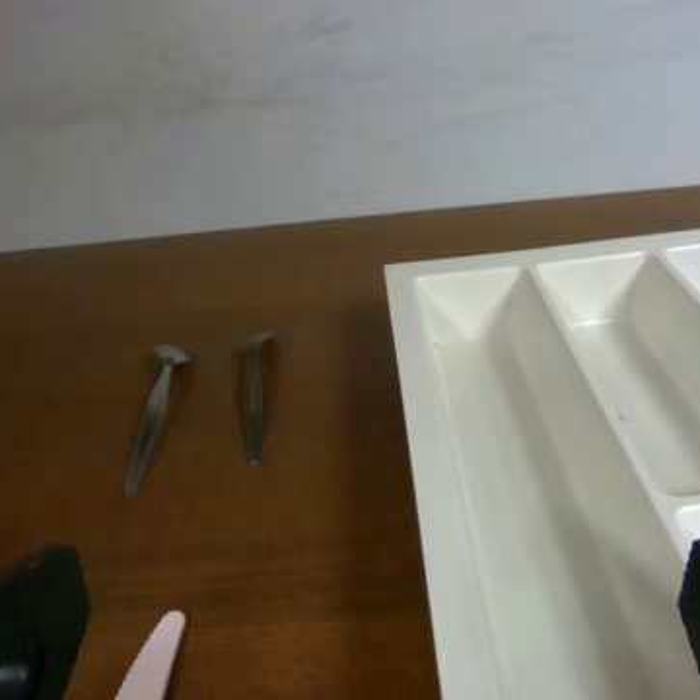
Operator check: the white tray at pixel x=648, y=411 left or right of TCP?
right
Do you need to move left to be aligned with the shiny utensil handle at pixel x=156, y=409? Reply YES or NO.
YES
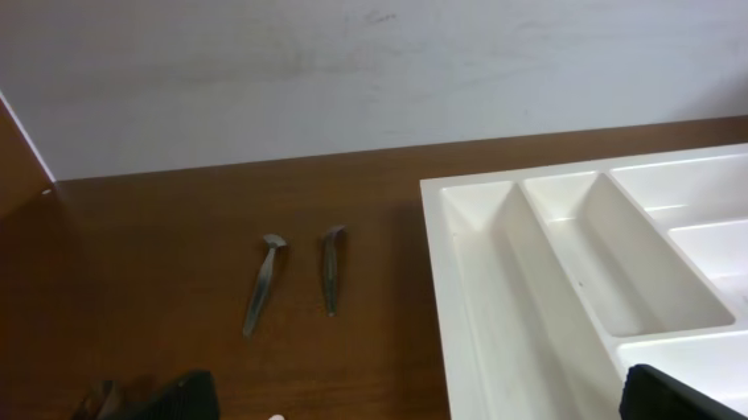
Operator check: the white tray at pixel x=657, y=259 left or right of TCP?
right
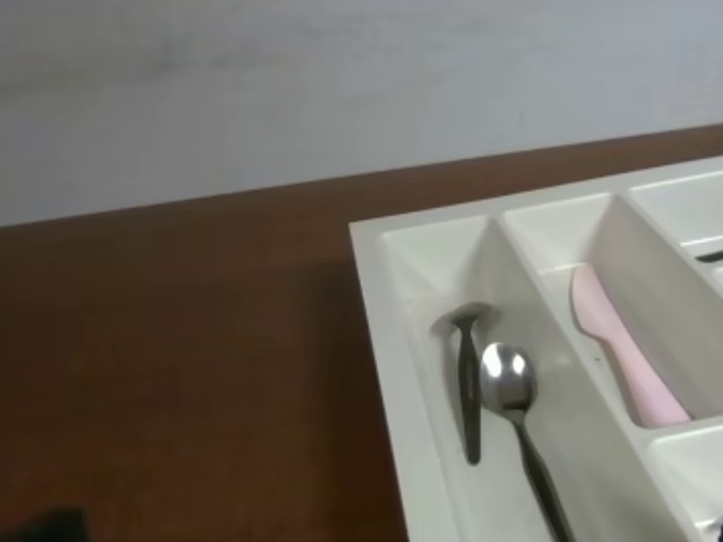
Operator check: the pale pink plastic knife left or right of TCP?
right
